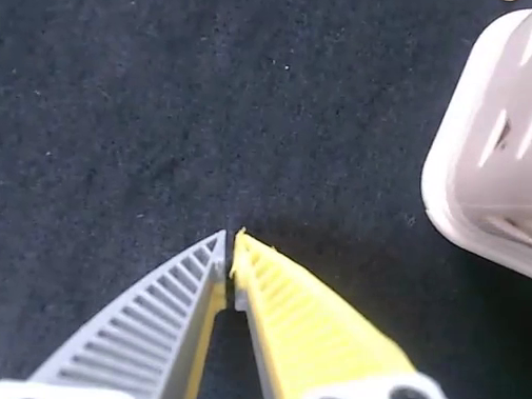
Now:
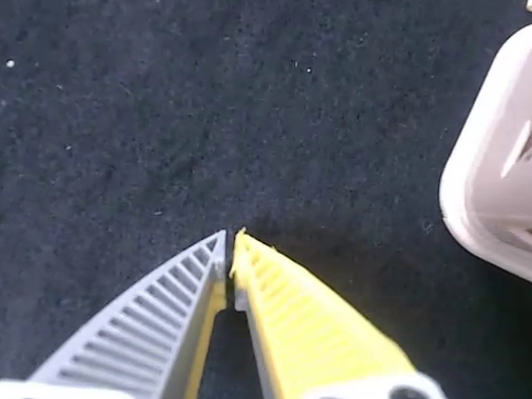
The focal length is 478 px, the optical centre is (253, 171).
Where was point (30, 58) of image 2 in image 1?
[7, 65]
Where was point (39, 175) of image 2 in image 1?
[20, 181]
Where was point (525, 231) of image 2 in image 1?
[504, 220]
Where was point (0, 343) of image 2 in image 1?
out of view
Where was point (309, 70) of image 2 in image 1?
[287, 67]
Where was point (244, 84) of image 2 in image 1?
[223, 84]
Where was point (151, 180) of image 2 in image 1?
[132, 183]
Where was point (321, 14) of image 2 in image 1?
[297, 10]
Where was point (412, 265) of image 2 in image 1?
[396, 259]
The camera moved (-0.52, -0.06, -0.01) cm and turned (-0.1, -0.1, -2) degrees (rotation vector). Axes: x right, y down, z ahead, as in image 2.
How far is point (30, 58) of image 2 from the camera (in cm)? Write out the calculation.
Same point in image 1: (7, 65)
Lens distortion: small
Without the rotation = (7, 65) rotated by (0.1, 0.1, 2) degrees = (12, 56)
Parallax in x = 12 − 30 = -18 px
Pixels from centre = 12 − 253 = -241 px
Depth = (focal length × move right − pixels from centre × move ahead) / parallax = (478 × (-0.52) − (-241) × (-0.01)) / (-18) = (-248.56 − 2.41) / (-18) = -250.97 / (-18) = 13.9 cm
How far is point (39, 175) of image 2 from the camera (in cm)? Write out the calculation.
Same point in image 1: (20, 181)
Lens distortion: small
Without the rotation = (20, 181) rotated by (0.1, 0.1, 2) degrees = (21, 172)
Parallax in x = 21 − 39 = -18 px
Pixels from centre = 21 − 253 = -232 px
Depth = (focal length × move right − pixels from centre × move ahead) / parallax = (478 × (-0.52) − (-232) × (-0.01)) / (-18) = (-248.56 − 2.32) / (-18) = -250.88 / (-18) = 13.9 cm
